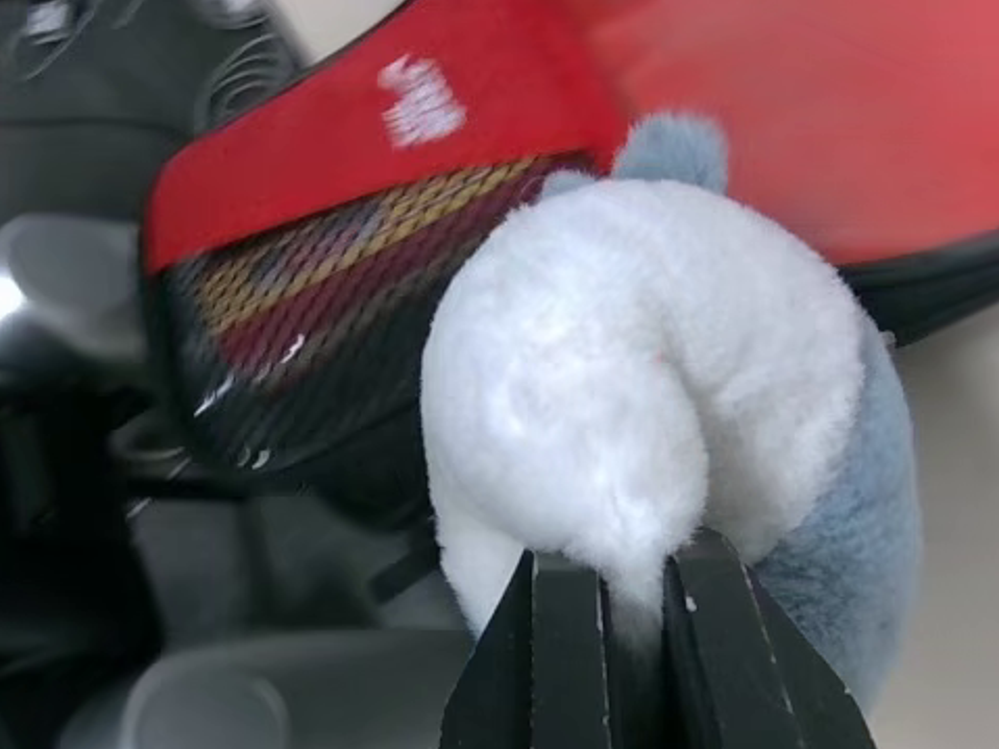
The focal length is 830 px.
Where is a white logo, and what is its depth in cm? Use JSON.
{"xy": [428, 113], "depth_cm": 19.7}
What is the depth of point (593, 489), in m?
0.082
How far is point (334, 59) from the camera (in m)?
0.213
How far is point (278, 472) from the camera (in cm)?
17.9
